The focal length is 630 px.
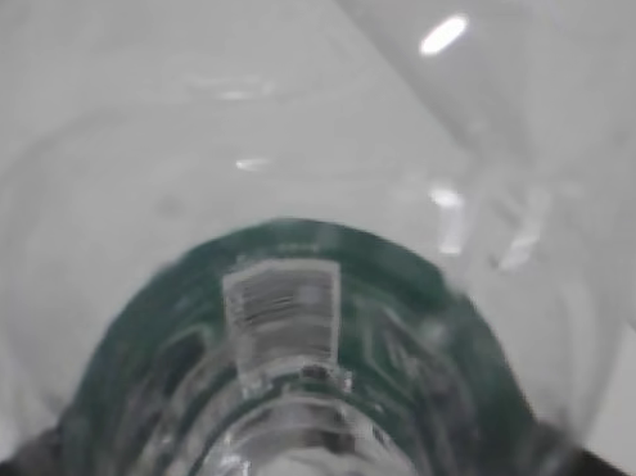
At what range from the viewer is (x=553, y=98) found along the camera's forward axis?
415 mm

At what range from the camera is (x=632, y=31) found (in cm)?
41.2

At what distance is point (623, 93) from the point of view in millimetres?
420

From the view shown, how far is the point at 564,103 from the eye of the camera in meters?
0.41
